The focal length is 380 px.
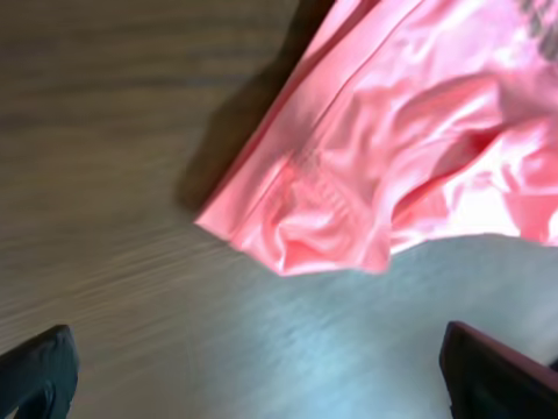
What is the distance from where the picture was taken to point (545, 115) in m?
0.236

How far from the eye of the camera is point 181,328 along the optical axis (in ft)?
0.569

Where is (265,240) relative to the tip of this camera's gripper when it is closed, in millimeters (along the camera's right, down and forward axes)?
(-1, -21, 68)

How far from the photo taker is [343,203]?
0.176m

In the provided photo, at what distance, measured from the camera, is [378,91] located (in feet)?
0.648

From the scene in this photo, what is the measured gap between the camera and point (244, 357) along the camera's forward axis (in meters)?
0.194

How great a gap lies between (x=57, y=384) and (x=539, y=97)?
0.998 feet

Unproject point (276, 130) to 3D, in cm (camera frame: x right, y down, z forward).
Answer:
(-0.1, -3.5, 16.8)

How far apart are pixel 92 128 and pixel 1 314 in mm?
78

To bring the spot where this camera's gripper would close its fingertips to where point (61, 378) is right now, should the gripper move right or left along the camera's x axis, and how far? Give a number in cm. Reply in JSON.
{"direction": "left", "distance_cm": 4.6}

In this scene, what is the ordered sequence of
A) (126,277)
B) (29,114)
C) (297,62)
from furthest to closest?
(297,62)
(126,277)
(29,114)

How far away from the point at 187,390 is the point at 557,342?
0.371 m

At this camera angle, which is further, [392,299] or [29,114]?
[392,299]

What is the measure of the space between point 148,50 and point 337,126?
91 millimetres

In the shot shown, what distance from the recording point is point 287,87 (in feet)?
0.568

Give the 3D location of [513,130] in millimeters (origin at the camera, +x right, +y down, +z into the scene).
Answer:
(137, -46, 227)

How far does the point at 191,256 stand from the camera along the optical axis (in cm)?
16.9

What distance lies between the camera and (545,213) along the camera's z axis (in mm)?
252

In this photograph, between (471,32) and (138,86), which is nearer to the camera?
(138,86)

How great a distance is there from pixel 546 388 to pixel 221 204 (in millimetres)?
123

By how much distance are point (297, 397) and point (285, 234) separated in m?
0.111

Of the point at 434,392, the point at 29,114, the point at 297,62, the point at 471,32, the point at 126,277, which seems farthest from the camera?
the point at 434,392

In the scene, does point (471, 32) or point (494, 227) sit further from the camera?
point (494, 227)

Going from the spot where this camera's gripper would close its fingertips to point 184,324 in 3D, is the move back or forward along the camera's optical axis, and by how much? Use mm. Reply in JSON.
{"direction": "forward", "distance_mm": 79}

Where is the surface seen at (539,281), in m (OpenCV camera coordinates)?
(0.225, 0.062, 0.333)

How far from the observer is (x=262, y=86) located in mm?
170

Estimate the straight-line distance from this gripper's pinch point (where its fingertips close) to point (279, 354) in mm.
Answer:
119
